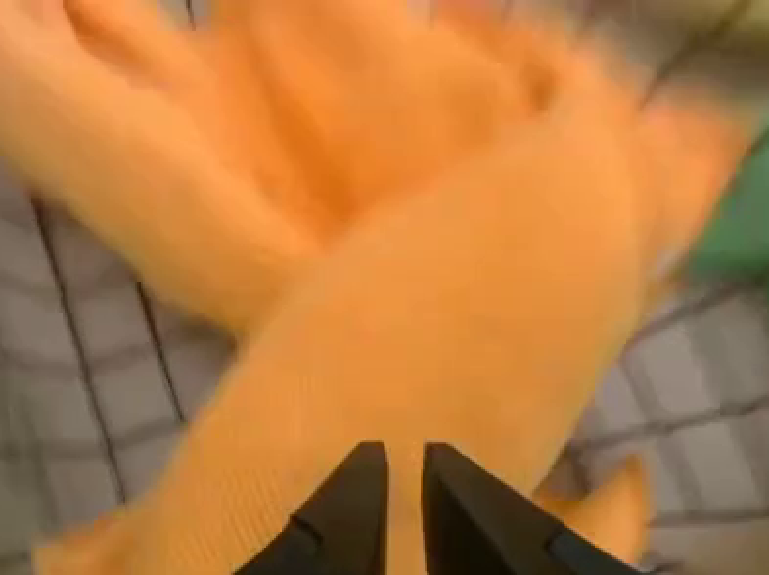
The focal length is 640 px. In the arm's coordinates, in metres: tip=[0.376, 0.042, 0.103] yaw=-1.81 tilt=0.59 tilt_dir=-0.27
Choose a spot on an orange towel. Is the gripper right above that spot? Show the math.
Orange towel: at (364, 255)
Where the gripper would land: (374, 483)
Error right in the image ≈ -0.007 m
Error up in the image ≈ 0.048 m
Image right, in the arm's axes = (cos(yaw), sin(yaw)) = (cos(-1.81), sin(-1.81)) = (-0.237, -0.972)
Image up, in the arm's axes = (-sin(yaw), cos(yaw)) = (0.972, -0.237)
Move = error right × image right + error up × image up = -0.007 × (-0.237, -0.972) + 0.048 × (0.972, -0.237) = (0.048, -0.005) m
Target = tip + move = (0.376, 0.042) + (0.048, -0.005) = (0.424, 0.037) m
Length of the move = √(0.048² + (-0.005)²) = 0.048 m
Lined up (within 0.02 m)? 0.048 ≥ 0.02, so no
